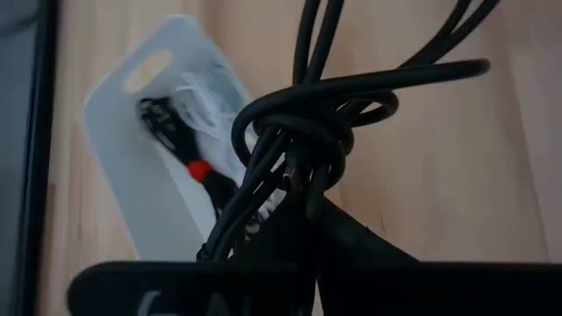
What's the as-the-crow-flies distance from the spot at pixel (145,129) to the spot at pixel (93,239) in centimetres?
14.9
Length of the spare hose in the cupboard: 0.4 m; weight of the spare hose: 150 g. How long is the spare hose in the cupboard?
0.4 m
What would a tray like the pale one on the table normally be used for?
It is normally used for holding or carrying small items.
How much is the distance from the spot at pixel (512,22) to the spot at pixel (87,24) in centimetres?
47.3
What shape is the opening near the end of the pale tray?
It is an elongated slot with rounded ends.
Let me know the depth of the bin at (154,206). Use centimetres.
27.4
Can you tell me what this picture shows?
A knotted bundle of black cable is held up close to the camera above a light wooden surface, with a pale tray holding more cables behind it.
